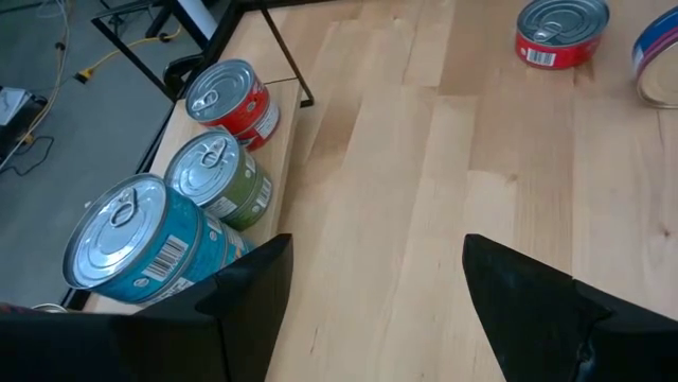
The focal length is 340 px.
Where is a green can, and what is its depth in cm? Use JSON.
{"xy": [215, 173], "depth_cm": 31.3}
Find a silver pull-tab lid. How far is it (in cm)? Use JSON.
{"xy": [208, 100], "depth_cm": 36.8}
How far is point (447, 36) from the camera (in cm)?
45.0
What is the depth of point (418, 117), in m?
0.40
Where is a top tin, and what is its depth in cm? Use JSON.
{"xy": [558, 22], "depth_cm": 36.9}
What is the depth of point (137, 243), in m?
0.21
